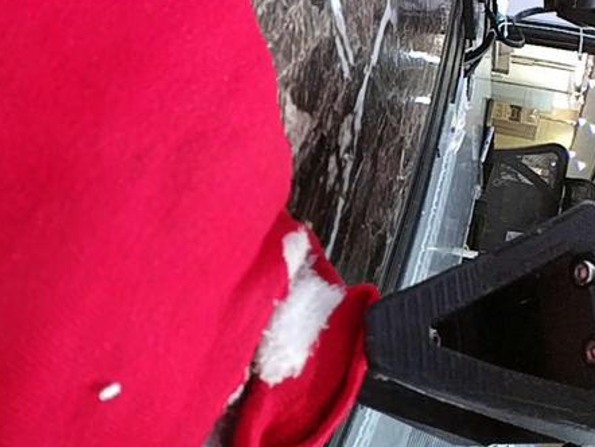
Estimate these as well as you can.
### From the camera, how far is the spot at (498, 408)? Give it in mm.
102

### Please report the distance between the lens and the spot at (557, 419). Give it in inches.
3.9

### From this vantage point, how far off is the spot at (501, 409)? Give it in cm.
10.2

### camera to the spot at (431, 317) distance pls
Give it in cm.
10.7

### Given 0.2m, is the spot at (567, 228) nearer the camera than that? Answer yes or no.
yes

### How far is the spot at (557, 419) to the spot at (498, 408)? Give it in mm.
17

